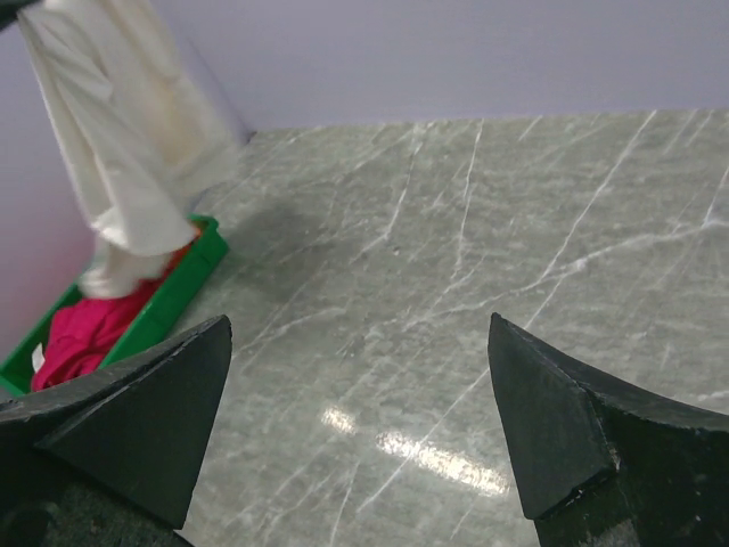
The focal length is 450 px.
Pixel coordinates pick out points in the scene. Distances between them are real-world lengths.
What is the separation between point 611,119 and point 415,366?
44.4 centimetres

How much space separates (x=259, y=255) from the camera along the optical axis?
0.734 m

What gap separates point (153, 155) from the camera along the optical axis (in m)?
0.517

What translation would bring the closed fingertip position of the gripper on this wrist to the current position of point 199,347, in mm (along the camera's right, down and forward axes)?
(-43, 2, -26)

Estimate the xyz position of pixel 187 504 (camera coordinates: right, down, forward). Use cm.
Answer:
(-4.9, 6.1, 11.7)

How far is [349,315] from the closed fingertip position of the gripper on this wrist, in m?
0.438

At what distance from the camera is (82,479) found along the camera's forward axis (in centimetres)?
7.5

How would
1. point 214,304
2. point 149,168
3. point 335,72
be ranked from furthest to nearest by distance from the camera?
point 335,72 → point 214,304 → point 149,168

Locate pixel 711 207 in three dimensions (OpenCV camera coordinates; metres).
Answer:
(0.367, -0.069, 0.481)

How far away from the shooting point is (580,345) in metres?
0.446

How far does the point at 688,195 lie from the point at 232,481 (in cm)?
61.0

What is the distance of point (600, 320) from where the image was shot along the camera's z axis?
45.4cm

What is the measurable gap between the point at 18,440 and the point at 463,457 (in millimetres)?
417

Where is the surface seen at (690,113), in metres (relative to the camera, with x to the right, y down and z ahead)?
(0.409, -0.204, 0.571)

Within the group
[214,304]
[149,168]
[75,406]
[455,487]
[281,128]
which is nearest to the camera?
[75,406]

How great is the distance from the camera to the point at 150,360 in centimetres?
10.2

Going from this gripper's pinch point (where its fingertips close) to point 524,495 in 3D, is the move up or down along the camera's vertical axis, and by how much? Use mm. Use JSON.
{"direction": "down", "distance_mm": 39}

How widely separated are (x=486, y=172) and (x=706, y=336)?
0.346 m

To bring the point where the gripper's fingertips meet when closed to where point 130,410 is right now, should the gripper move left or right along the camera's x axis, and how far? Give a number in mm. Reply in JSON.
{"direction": "left", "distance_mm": 43}

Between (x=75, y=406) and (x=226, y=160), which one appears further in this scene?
(x=226, y=160)

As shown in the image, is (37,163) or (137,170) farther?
(37,163)

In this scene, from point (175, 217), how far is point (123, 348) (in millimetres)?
229

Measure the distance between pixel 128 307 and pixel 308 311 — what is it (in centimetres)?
28.6

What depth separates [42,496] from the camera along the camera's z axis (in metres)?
0.066

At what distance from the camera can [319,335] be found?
1.913ft

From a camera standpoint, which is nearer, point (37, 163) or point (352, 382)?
point (352, 382)

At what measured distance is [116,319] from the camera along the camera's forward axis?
661mm
